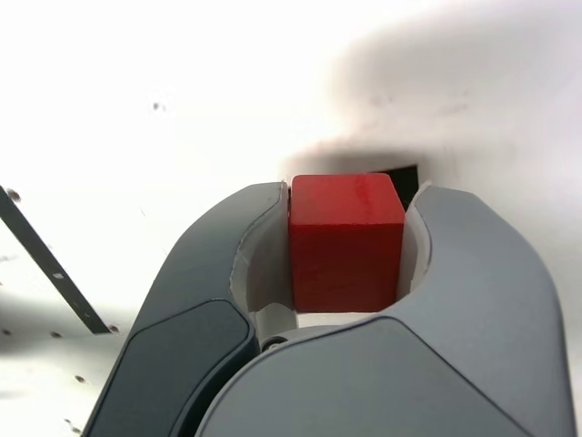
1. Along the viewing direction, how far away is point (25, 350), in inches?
Maybe 13.5 in.
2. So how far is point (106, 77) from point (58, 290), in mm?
Estimated: 191 mm.
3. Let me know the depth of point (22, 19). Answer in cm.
Roughly 18.3 cm.
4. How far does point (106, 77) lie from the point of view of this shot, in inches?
Maybe 7.6 in.
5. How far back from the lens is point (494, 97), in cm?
I'd estimate 17.5 cm.
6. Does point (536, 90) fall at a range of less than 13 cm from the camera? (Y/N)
N
